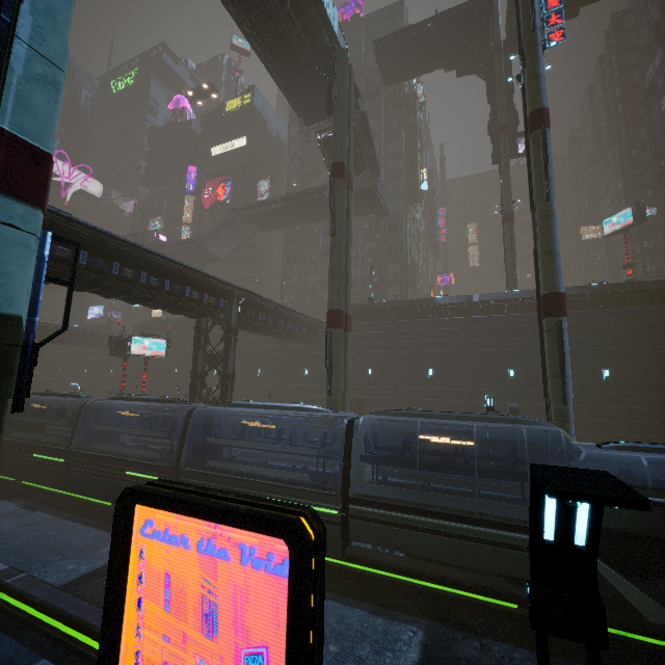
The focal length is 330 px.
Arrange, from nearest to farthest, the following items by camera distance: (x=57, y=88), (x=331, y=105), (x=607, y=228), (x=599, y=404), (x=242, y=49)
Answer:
(x=57, y=88)
(x=331, y=105)
(x=599, y=404)
(x=607, y=228)
(x=242, y=49)

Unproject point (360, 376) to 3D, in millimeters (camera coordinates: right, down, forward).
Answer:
(2587, 4148, 31234)

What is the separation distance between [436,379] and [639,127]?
48308mm

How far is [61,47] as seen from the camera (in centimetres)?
651

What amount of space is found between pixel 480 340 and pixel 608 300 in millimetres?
9213

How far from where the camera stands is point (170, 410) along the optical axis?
63.3 feet

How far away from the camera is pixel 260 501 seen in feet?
11.0

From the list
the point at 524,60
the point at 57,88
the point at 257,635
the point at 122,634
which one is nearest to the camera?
the point at 122,634

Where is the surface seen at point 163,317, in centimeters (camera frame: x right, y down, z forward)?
(-2301, -205, 4531)

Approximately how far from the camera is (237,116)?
59.9m

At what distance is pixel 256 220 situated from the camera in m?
42.0

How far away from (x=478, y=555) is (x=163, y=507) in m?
10.5

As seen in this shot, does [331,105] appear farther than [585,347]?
No

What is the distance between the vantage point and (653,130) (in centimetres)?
4366

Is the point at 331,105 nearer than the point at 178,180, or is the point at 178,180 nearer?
the point at 331,105

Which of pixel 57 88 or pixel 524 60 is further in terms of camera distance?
pixel 524 60

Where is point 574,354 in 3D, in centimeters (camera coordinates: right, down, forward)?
(1791, 166, 2466)

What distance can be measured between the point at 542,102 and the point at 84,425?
29.4 m

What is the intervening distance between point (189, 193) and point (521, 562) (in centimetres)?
6670

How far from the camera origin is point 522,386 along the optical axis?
25.9 meters

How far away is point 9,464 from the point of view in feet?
68.7

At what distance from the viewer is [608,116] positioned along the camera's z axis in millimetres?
54469

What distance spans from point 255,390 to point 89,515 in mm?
18796
